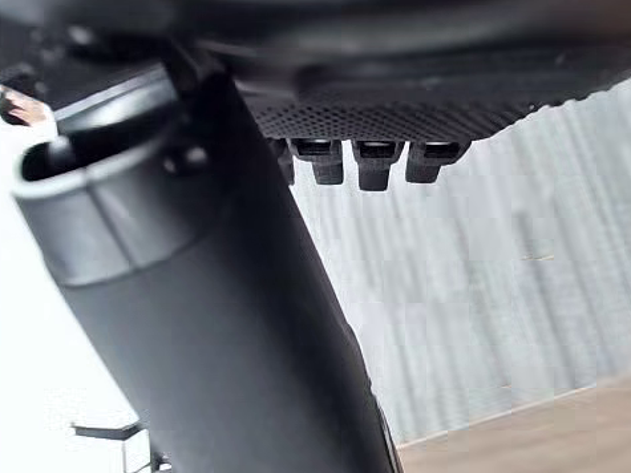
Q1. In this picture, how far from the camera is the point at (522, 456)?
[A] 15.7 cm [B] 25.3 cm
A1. B

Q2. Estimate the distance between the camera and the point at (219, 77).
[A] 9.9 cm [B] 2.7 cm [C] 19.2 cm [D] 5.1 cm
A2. D

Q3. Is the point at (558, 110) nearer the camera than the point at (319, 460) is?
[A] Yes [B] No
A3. B

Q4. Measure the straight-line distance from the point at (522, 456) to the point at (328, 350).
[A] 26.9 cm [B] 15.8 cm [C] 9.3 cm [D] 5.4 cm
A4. A

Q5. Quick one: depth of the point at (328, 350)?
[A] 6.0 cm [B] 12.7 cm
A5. A

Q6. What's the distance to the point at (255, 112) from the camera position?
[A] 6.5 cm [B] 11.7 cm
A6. A

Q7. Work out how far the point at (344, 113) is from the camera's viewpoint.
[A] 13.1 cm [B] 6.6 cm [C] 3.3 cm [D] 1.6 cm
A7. B

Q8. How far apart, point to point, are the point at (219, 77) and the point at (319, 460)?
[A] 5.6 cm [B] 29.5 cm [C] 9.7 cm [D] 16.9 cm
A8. A

